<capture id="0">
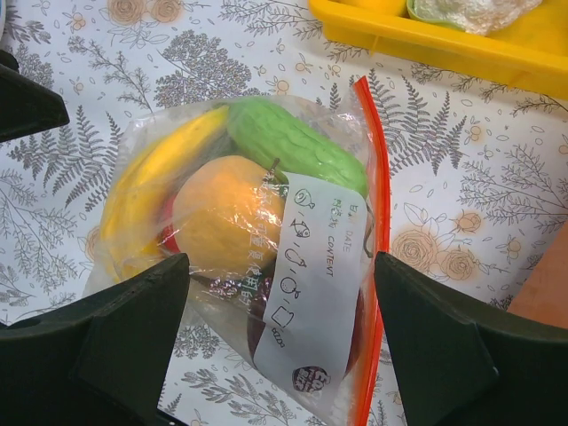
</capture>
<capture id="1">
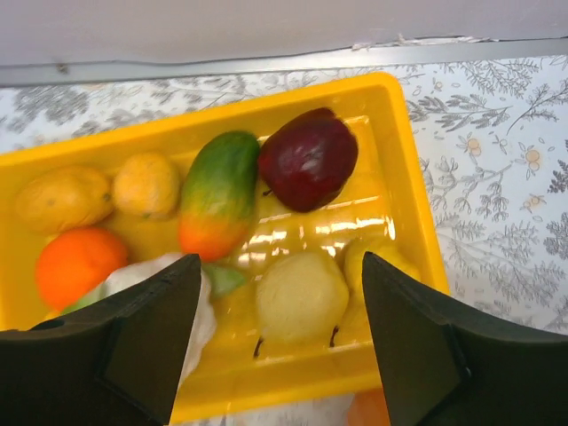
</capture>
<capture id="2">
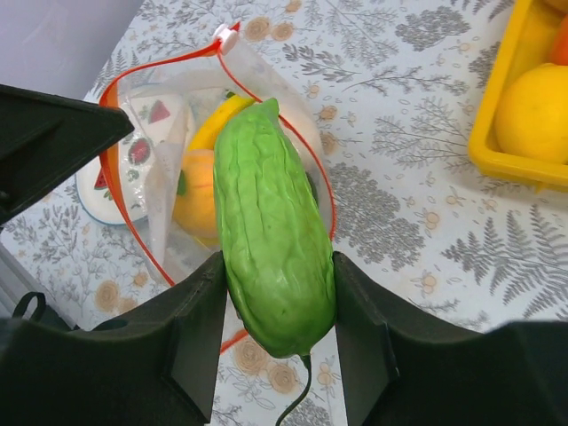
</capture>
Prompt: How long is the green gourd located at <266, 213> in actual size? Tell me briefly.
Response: Looks like 11.1 centimeters.

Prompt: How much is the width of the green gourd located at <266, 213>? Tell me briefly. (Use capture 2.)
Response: It's about 4.1 centimeters across.

